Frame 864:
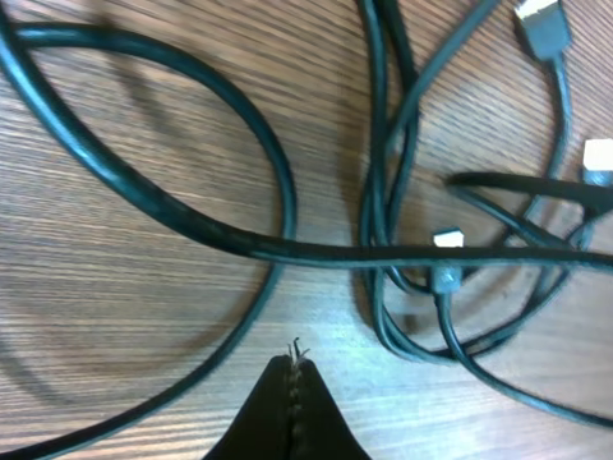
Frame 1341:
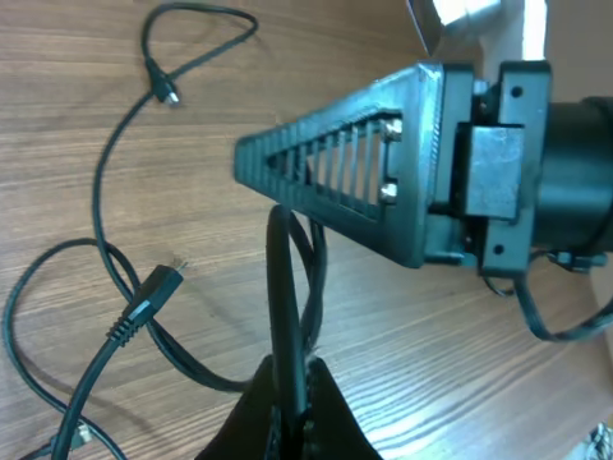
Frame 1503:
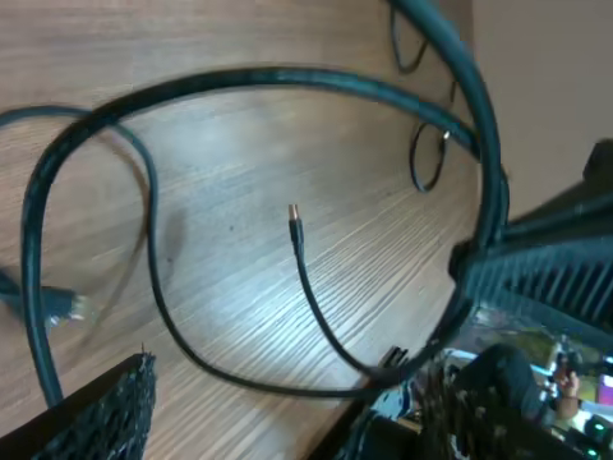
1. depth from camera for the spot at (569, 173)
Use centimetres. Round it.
74
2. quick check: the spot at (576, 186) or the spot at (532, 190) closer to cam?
spot at (576, 186)
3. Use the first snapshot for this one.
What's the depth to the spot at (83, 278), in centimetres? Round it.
13
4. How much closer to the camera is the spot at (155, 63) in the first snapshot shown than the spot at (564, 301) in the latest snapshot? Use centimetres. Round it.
4
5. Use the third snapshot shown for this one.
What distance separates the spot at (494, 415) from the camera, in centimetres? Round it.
7
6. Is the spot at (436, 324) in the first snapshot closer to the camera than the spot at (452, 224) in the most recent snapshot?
yes
